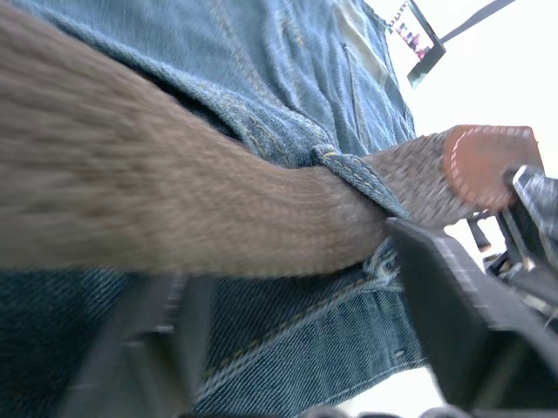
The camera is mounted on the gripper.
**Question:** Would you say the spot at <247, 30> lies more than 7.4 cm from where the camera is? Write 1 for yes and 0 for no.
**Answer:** 1

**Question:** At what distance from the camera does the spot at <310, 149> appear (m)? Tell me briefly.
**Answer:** Along the camera's viewing axis, the spot at <310, 149> is 0.140 m out.

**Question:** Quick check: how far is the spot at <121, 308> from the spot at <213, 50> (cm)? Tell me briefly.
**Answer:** The distance from the spot at <121, 308> to the spot at <213, 50> is 12.3 cm.

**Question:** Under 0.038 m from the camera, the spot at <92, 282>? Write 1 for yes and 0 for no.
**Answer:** 0

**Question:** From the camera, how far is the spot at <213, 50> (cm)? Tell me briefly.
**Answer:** In this image, the depth of the spot at <213, 50> is roughly 14.9 cm.

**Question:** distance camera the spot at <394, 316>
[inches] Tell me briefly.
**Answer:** The range from the camera to the spot at <394, 316> is 6.6 in.

